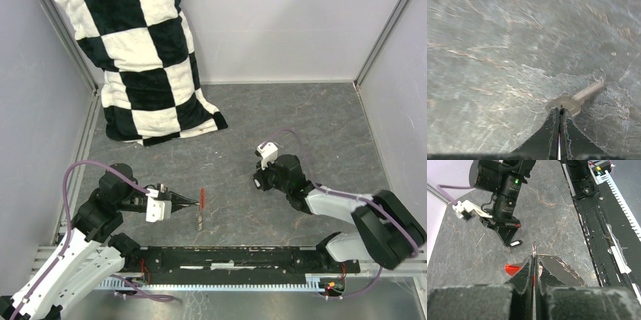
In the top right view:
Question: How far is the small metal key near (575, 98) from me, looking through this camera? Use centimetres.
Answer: Roughly 18.2 cm.

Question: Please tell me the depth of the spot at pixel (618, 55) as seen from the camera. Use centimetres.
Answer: Roughly 18.3 cm.

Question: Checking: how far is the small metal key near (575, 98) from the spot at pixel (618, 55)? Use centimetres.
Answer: Roughly 5.1 cm.

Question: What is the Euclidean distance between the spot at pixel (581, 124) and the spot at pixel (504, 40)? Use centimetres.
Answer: Roughly 9.8 cm.

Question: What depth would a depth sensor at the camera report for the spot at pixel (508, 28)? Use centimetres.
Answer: Roughly 20.6 cm.

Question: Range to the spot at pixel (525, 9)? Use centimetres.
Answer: Roughly 20.6 cm.

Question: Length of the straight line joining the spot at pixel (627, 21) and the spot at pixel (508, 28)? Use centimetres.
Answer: Roughly 10.3 cm.

